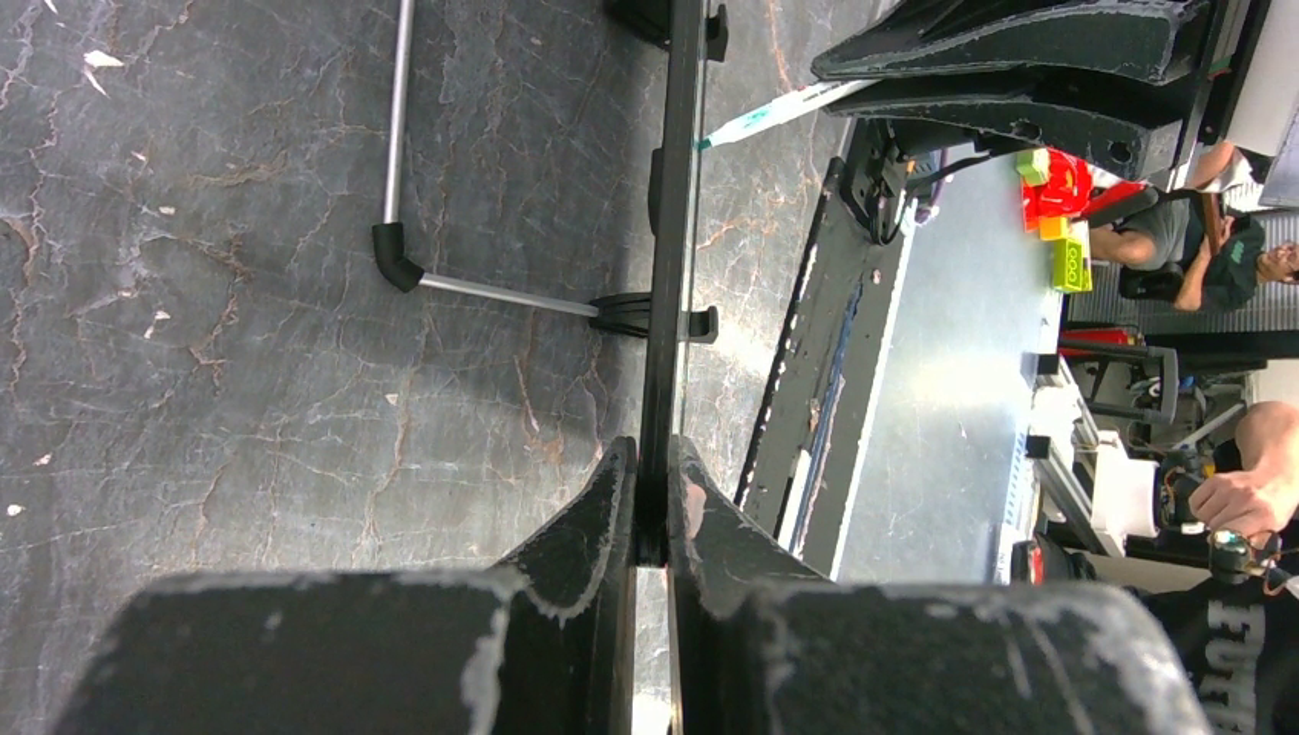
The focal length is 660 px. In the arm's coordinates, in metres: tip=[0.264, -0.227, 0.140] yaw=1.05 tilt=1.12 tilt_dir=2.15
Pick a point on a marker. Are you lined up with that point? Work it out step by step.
Marker: pixel (809, 98)
Where the gripper would land if lowered vertically: (404, 434)
Gap right in the image ~ 0.119 m
Gap up in the image ~ 0.132 m
Image right, in the arm's axes = (cos(yaw), sin(yaw)) = (cos(1.05), sin(1.05)) = (0.498, 0.867)
Image up, in the arm's axes = (-sin(yaw), cos(yaw)) = (-0.867, 0.498)
Move = gap right * image right + gap up * image up = 0.119 * (0.498, 0.867) + 0.132 * (-0.867, 0.498) = (-0.055, 0.169) m
Target = tip + move = (0.264, -0.227) + (-0.055, 0.169) = (0.209, -0.058) m
Distance to move = sqrt((-0.055)**2 + 0.169**2) = 0.178 m
Lined up (within 0.02 m)? 0.178 >= 0.02, so no
